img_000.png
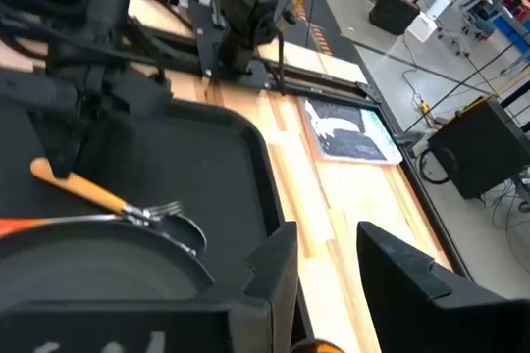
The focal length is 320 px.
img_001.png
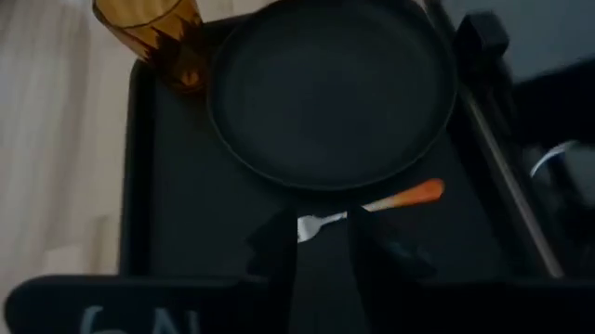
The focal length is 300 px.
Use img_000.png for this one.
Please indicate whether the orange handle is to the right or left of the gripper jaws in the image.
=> left
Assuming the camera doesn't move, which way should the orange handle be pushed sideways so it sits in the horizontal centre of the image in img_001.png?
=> left
